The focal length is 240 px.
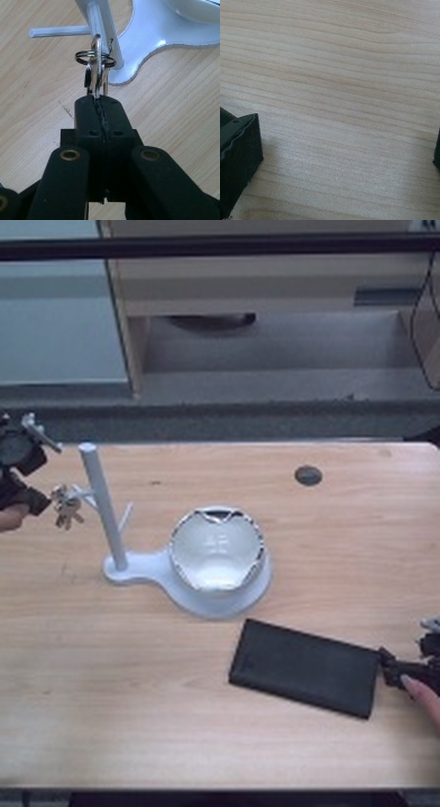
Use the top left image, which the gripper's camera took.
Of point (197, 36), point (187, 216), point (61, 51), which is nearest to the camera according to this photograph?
point (187, 216)

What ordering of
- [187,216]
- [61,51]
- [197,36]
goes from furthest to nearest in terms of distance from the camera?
[61,51] > [197,36] > [187,216]

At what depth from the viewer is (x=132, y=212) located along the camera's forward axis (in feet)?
0.26

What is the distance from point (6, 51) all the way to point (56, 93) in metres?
0.11

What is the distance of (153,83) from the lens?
0.33m

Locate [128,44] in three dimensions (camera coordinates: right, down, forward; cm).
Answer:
(2.3, -8.6, 32.5)

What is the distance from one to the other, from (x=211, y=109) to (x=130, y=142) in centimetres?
26.4

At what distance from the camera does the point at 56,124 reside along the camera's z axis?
34.2 centimetres

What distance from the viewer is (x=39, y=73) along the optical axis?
0.35 metres

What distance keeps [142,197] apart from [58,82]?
0.968 ft

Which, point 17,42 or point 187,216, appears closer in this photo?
point 187,216

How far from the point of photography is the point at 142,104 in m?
0.33

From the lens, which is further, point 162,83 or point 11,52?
point 11,52

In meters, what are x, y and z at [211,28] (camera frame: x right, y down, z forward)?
(0.121, -0.099, 0.314)

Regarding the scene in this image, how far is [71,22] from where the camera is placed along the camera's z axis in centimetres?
34.6

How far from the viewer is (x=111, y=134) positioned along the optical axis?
0.09m

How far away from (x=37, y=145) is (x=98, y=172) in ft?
0.92

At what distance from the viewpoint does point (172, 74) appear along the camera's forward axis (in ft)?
1.08

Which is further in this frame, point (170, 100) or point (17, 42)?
point (17, 42)

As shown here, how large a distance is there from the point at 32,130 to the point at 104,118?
0.27 meters

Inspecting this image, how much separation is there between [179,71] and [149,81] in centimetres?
3.8

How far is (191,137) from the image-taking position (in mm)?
324

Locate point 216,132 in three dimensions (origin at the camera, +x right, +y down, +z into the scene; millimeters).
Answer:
(127, 28, 321)
